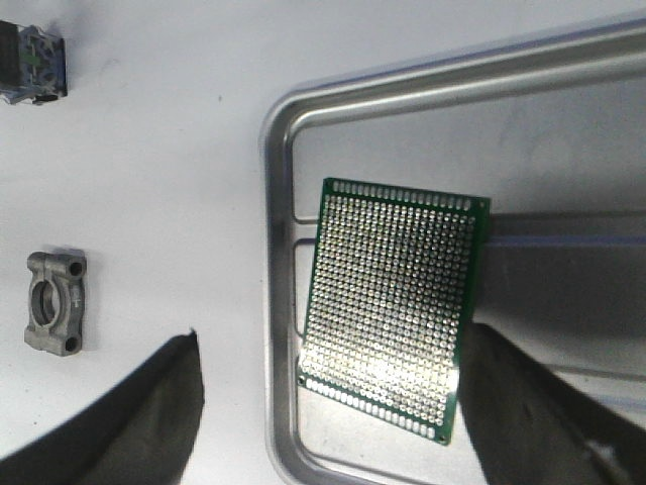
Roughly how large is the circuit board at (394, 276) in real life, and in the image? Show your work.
Physical span ≈ 8.0 cm
Edges: (375, 416), (407, 188)
Span in the image = √((407 - 375)² + (416 - 188)²) = 230 px
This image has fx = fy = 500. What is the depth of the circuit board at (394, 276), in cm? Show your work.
Depth = focal length · physical span / span in the image = 500 · 8.0 / 230 = 17.4 cm
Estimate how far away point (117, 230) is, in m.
0.255
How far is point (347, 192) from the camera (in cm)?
17.8
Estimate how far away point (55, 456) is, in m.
0.070
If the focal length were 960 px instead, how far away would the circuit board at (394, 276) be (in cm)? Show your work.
Depth = focal length · physical span / span in the image = 960 · 8.0 / 230 = 33.4 cm
